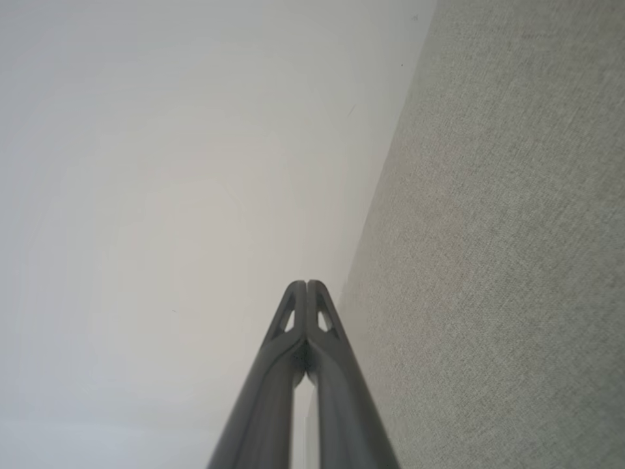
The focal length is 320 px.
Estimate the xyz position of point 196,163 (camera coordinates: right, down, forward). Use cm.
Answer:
(-20.3, -12.5, 55.6)

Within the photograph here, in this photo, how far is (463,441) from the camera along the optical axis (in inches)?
7.45

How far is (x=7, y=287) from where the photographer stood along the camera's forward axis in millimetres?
602

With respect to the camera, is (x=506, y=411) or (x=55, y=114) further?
(x=55, y=114)

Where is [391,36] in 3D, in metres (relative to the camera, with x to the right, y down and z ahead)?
(0.126, -0.315, 0.508)

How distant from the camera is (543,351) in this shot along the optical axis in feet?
0.478

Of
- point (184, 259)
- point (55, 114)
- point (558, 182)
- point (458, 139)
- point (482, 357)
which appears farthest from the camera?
point (184, 259)

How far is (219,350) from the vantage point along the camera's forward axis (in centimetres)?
72.0

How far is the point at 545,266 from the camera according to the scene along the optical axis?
0.490 feet

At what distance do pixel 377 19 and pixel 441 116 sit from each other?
0.339 m

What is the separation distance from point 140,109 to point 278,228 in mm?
304

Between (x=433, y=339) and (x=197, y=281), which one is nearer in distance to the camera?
(x=433, y=339)

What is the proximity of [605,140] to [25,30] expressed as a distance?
64.7 centimetres

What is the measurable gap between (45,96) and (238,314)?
1.647 feet

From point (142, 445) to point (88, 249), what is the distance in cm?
62.0

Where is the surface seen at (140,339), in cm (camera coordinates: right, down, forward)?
(-38.5, 23.5, 70.8)

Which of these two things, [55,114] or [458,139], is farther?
[55,114]

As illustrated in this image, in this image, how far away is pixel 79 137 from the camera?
1.634 ft

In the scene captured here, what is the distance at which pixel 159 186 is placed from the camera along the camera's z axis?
0.562 meters

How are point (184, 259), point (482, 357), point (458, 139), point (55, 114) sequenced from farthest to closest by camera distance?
point (184, 259) → point (55, 114) → point (458, 139) → point (482, 357)

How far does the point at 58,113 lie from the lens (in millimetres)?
476

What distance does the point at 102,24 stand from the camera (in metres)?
0.435
